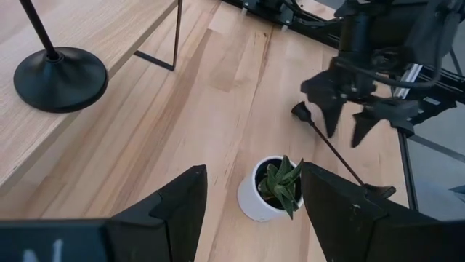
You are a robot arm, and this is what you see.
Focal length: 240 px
Distance, please: fingertips to the small cup near [299, 109].
[A] 91 mm [B] 363 mm [C] 182 mm [D] 726 mm
=> [B] 363 mm
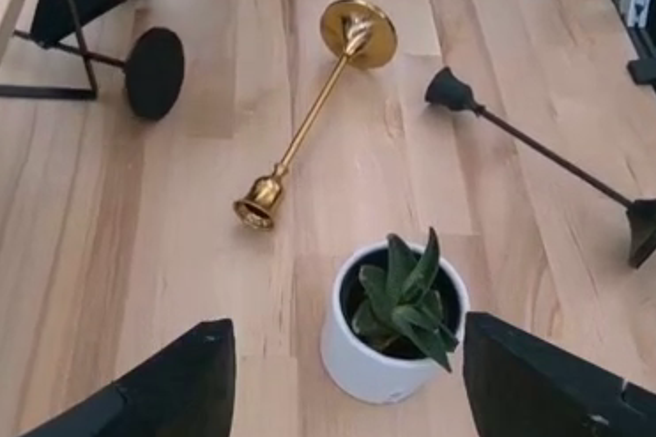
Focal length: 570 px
Distance, please: fingertips to the small white pot near [388, 352].
[A] 126 mm [B] 207 mm
=> [B] 207 mm
